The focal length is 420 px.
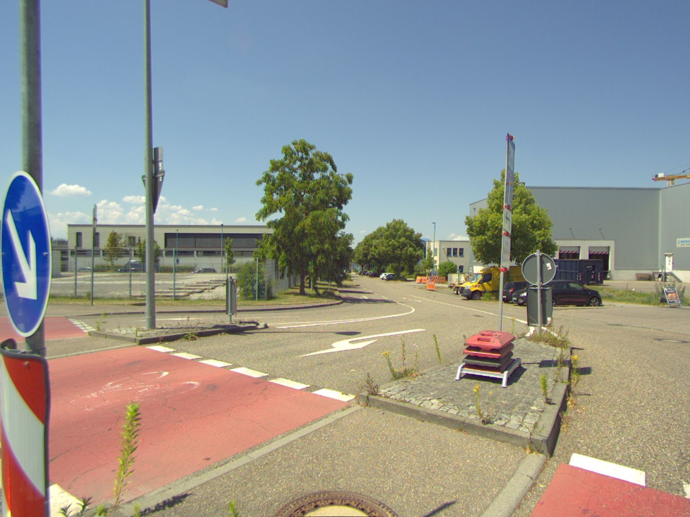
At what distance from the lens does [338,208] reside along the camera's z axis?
23.4 metres

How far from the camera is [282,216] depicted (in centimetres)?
2419

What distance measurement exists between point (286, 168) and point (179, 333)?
20.1 m

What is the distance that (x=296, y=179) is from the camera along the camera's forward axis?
24948 millimetres

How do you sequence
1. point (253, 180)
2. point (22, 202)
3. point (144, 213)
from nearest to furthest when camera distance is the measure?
point (22, 202), point (144, 213), point (253, 180)

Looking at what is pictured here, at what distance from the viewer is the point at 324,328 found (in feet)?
29.8

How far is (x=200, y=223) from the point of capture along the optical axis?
259 feet

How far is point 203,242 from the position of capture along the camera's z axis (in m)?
79.2

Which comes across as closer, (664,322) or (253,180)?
(664,322)

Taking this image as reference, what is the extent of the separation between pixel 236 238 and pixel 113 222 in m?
22.8

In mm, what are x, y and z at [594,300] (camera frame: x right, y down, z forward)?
(14095, 2322, 24133)

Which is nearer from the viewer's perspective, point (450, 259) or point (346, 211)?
point (346, 211)

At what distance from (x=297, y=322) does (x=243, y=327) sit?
1.41 meters

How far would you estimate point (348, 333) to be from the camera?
8.44 m

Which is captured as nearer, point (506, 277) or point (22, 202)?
point (22, 202)

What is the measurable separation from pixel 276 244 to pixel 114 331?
18.0 m

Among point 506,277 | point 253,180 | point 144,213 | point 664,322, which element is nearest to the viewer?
point 144,213

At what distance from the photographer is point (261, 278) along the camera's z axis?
23.0 m

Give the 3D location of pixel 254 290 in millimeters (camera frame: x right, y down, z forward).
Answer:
(-4624, 1542, 21490)

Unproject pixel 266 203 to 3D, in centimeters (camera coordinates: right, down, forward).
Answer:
(-431, -287, 2323)

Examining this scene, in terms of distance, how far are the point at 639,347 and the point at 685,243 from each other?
177 feet

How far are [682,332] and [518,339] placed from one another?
7.84 m

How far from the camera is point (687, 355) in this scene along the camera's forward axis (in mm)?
7747
